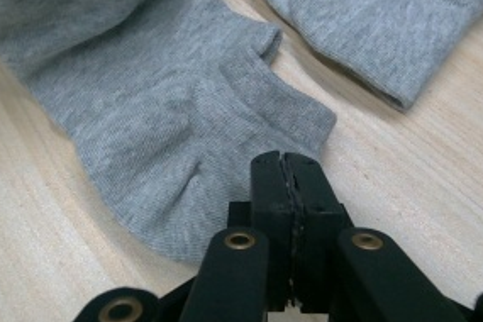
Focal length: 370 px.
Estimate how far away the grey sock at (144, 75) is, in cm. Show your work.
Physical size ≈ 7.2 cm
Edge pixels: (68, 131), (233, 12)
Size in the image = √((233 - 68)² + (131 - 12)²) = 203 px
Distance from the camera = focal length × physical size / size in the image = 370 × 7.2 / 203 = 13.1 cm
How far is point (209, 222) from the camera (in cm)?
9.8
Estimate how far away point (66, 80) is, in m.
0.124
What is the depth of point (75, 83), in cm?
12.4
